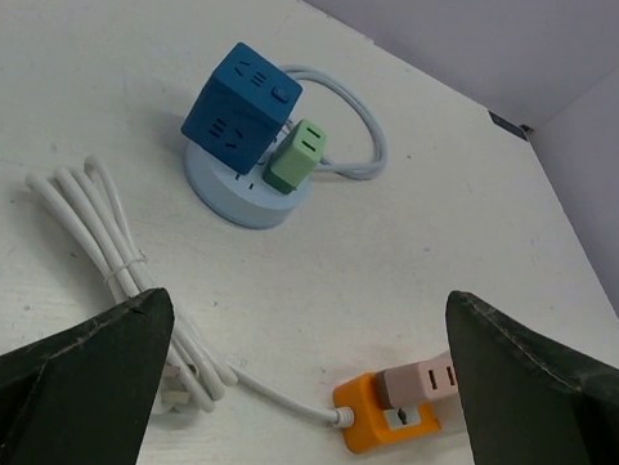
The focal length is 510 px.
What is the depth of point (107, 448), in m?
0.11
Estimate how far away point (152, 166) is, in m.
0.38
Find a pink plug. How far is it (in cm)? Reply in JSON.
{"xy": [421, 381], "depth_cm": 31.7}
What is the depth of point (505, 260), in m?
0.64
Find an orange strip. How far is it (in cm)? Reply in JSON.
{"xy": [376, 421], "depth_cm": 33.8}
